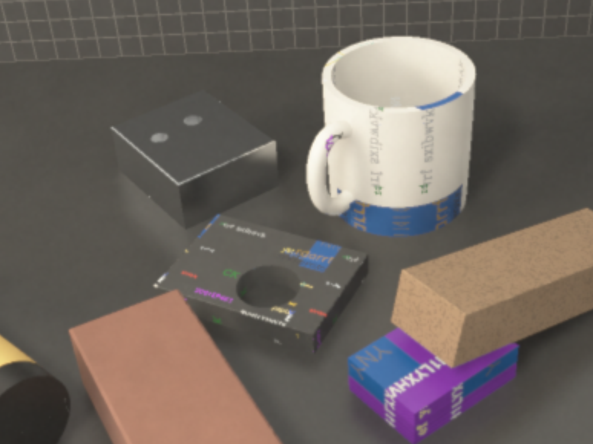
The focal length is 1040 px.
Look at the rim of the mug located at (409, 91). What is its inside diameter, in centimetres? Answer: 7.5 cm
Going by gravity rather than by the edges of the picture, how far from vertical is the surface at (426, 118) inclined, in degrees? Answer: 0°
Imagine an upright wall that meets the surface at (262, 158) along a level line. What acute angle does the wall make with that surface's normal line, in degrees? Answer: 90°
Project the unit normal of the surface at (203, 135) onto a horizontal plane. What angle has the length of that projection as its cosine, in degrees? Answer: 90°
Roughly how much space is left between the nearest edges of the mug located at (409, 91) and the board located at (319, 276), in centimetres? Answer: 1.6 cm
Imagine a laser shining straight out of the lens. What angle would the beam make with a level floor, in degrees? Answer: 37°
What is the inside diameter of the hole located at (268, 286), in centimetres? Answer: 3.4 cm
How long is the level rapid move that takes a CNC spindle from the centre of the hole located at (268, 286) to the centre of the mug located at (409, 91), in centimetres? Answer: 12.1 cm
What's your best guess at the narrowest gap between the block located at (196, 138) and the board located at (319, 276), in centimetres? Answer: 1.5 cm
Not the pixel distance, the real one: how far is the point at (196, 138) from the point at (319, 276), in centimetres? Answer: 13.3 cm
